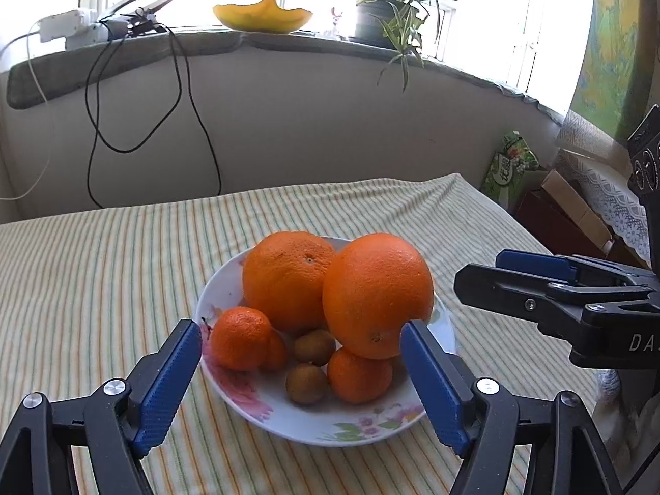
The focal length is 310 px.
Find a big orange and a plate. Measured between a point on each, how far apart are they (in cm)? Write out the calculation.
Big orange: at (379, 286), depth: about 14.9 cm
Plate: at (257, 396), depth: about 16.0 cm
Difference across the image: about 9.1 cm
Depth difference = 16.0 - 14.9 = 1.1 cm
Distance = sqrt(difference across the image^2 + depth difference^2) = sqrt(9.1^2 + 1.1^2) = 9.2 cm
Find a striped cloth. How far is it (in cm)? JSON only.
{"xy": [54, 304], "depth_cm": 20.6}
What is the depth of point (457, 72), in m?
0.566
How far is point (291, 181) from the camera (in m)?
0.614
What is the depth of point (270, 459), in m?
0.147
